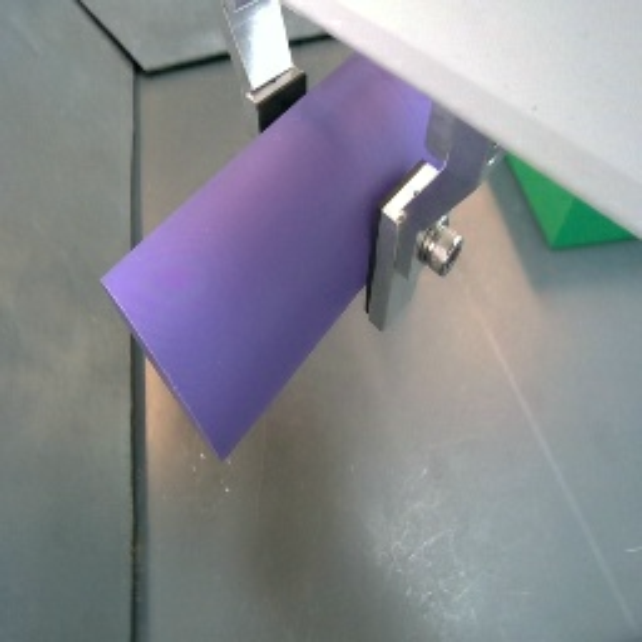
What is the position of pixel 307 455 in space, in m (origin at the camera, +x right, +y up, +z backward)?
(-0.004, -0.063, -0.246)

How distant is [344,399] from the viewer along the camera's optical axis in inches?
10.31

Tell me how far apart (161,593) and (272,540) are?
0.207 feet

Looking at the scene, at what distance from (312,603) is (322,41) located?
0.46 meters

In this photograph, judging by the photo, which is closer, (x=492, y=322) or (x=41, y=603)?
(x=41, y=603)

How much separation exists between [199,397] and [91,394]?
18.1 cm

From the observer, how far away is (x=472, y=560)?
0.21 m

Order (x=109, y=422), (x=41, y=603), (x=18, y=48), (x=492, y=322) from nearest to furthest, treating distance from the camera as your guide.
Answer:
(x=41, y=603), (x=109, y=422), (x=492, y=322), (x=18, y=48)

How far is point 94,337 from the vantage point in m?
0.26

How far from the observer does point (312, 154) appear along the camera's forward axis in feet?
0.38

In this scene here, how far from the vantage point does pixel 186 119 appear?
0.41 m

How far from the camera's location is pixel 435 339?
0.28m

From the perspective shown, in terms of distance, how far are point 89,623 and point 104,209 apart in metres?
0.23

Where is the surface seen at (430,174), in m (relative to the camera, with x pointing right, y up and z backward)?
(0.033, 0.031, -0.110)

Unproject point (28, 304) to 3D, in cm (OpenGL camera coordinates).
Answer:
(-17.5, 0.7, -23.8)

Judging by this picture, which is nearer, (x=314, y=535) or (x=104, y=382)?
(x=314, y=535)

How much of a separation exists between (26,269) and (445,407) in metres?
0.28

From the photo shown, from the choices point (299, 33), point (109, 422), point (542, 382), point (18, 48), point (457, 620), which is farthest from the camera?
point (299, 33)

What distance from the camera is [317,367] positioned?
274mm

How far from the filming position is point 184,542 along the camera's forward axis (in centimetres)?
22.5

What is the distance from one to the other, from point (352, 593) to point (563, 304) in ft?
0.72

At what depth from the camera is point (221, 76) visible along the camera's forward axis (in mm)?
448
